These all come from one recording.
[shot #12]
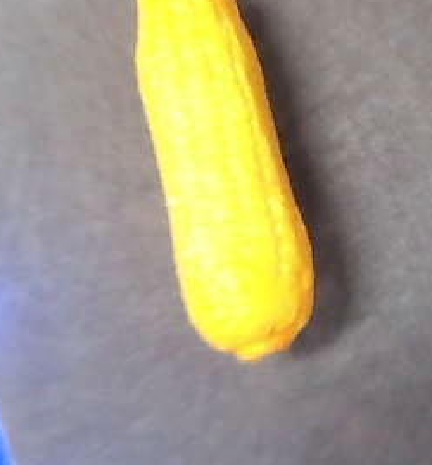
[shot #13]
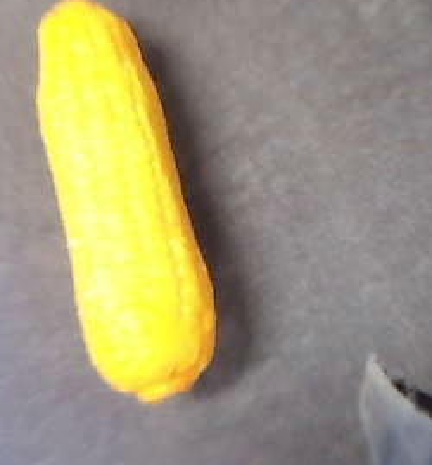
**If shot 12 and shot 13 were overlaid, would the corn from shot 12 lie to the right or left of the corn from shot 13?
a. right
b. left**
a

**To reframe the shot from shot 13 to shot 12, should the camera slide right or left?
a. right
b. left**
b

